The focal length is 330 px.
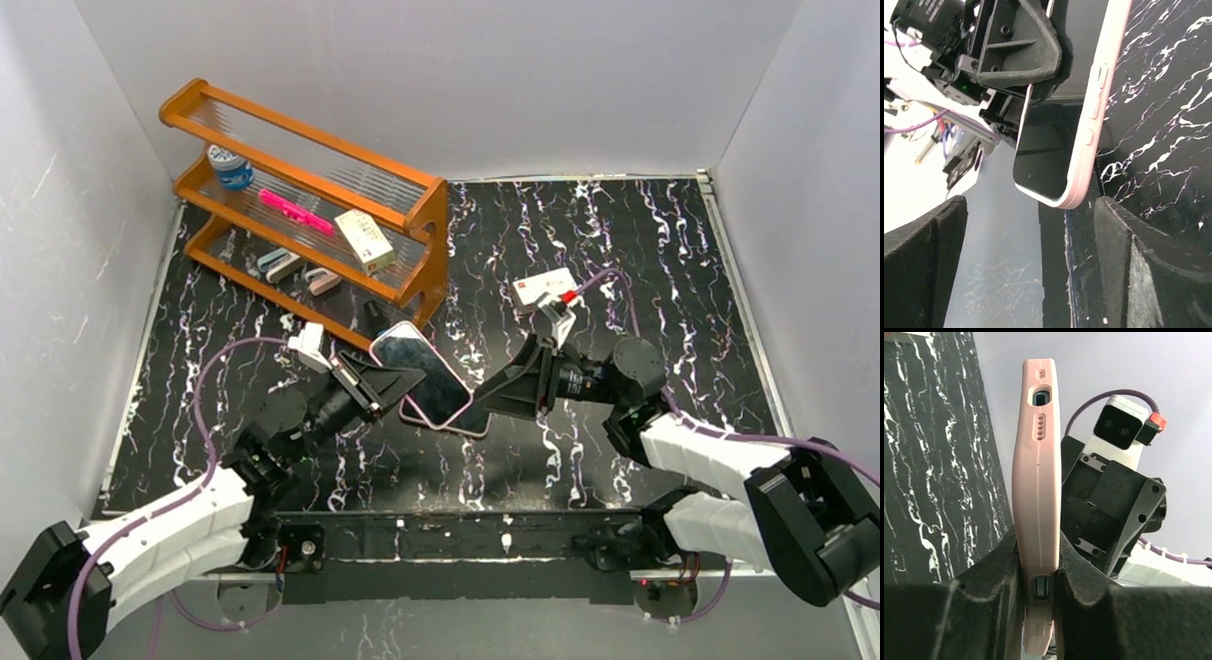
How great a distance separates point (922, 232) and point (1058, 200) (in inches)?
2.90

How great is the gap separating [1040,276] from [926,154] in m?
1.149

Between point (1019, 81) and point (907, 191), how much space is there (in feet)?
4.540

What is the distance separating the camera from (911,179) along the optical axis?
149.3 centimetres

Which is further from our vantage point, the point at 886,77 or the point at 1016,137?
the point at 886,77

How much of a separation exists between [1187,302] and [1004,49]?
0.202 metres

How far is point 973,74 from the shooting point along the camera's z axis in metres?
0.239

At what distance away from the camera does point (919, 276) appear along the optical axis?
0.094m

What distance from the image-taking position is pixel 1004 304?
489 millimetres

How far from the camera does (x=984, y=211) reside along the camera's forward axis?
28.29 inches

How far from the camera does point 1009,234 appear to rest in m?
0.580

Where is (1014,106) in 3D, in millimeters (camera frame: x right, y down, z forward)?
(-46, -79, 460)

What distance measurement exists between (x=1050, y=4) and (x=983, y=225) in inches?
21.70

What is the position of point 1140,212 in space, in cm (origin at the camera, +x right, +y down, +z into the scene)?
(10.0, 5.3, 36.2)

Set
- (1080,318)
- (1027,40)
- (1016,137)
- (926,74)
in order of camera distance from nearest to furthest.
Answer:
(1027,40)
(1080,318)
(926,74)
(1016,137)

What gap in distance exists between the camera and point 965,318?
56.8 centimetres

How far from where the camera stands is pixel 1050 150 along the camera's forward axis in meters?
0.174

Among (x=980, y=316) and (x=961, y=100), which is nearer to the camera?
(x=961, y=100)

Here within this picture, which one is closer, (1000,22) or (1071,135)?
(1071,135)

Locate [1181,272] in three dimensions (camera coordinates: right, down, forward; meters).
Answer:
(0.024, 0.020, 0.060)

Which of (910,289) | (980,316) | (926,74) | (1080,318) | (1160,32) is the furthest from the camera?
(980,316)

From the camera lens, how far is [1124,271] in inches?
3.87

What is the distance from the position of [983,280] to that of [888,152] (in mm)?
2010
